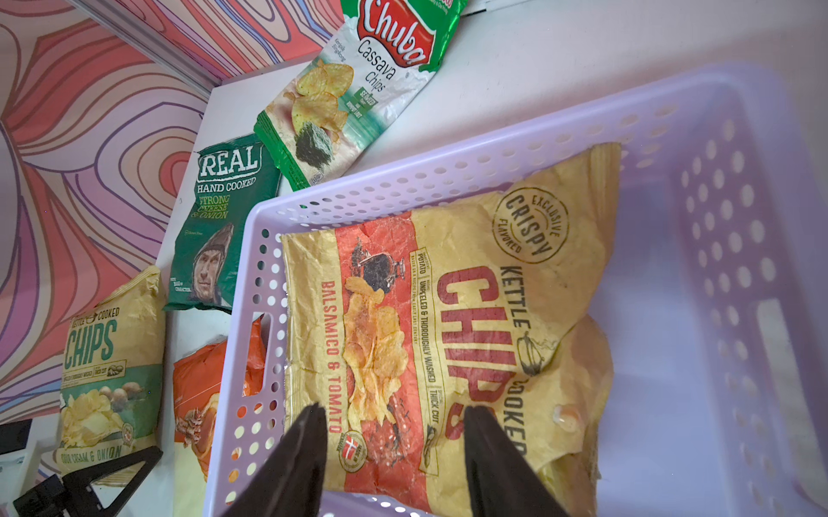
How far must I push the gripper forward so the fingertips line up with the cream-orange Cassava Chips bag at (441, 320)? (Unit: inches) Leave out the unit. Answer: 4.4
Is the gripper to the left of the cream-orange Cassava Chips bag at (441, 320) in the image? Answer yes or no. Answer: Yes.
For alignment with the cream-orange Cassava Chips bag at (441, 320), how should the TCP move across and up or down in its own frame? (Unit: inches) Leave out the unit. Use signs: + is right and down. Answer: 1.1, 1.9
